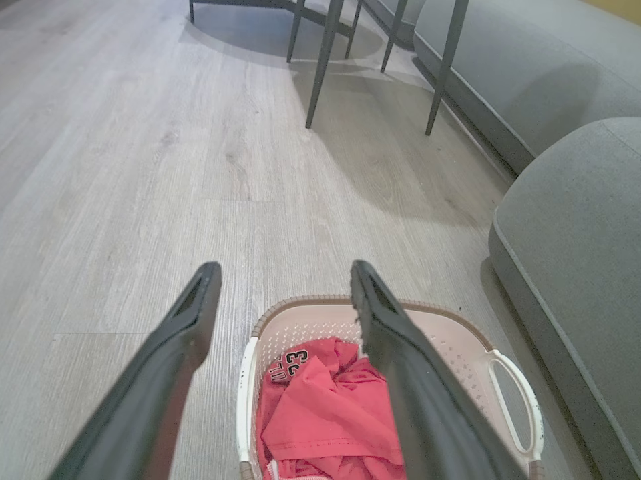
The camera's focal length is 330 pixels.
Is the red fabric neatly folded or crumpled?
The red fabric is crumpled in a loose heap.
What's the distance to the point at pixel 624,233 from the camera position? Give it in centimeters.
41.7
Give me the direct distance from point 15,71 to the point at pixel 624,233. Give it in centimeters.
147.6
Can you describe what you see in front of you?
A pale pink basket with light handles sits on a light wood-look floor, with a red garment inside it. A grey upholstered seat runs along the right side, and dark, slim furniture legs stand farther back. My two dark gripper fingers reach in from the bottom of the view.
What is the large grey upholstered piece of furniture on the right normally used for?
Sitting or lounging on
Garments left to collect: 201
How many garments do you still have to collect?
201 garments
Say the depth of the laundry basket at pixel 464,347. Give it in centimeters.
43.6
